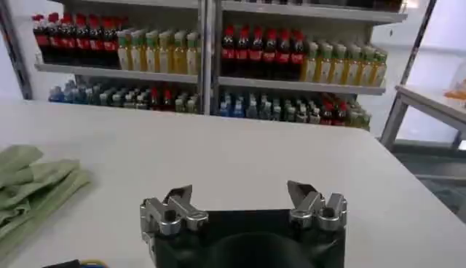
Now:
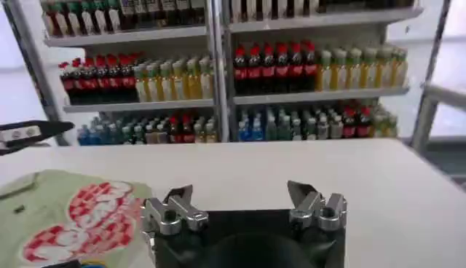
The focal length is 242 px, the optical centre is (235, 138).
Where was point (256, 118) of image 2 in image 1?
[238, 100]
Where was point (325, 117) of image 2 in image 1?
[304, 108]
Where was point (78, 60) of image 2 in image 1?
[55, 15]
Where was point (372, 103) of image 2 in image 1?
[350, 100]
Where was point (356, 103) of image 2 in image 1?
[335, 98]
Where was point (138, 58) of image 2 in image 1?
[123, 23]
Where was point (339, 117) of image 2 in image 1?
[318, 109]
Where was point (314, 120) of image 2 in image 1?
[294, 109]
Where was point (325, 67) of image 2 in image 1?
[310, 58]
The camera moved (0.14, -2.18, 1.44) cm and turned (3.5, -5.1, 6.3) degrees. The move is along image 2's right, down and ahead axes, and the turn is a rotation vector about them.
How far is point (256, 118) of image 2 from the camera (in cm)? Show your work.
Same point in image 1: (238, 100)
Lens distortion: small
Corrected for the turn = (238, 100) rotated by (-3.5, 5.1, -6.3) degrees = (256, 114)
Parallax in y = 114 - 118 = -4 px, too small to triangulate
Estimated depth ≈ 140.8 cm
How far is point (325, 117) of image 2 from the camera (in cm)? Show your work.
Same point in image 1: (304, 108)
Lens distortion: small
Corrected for the turn = (304, 108) rotated by (-3.5, 5.1, -6.3) degrees = (324, 113)
Parallax in y = 113 - 117 = -4 px, too small to triangulate
Estimated depth ≈ 131.2 cm
